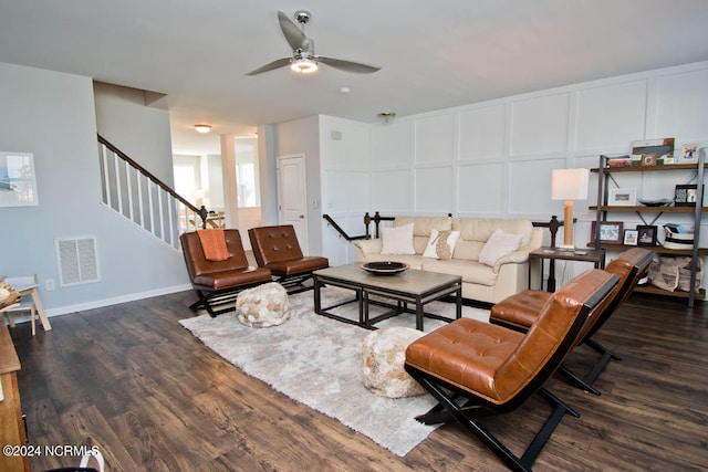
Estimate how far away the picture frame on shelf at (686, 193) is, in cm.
398.2
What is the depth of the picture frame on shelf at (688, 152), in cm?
395.5
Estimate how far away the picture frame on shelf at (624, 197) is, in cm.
442.2
